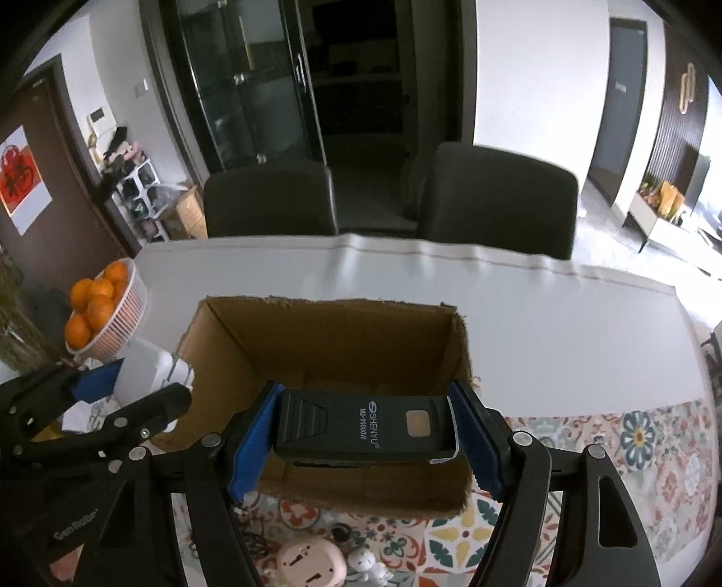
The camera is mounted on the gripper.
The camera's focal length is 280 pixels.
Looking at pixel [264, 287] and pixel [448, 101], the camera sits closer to pixel [264, 287].
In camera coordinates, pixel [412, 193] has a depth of 151.1 centimeters.
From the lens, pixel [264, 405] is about 9.6 centimeters away.
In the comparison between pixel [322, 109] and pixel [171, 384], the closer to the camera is pixel [171, 384].
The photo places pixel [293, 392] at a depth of 10.8 centimeters.
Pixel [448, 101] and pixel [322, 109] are 208.7 centimeters apart.
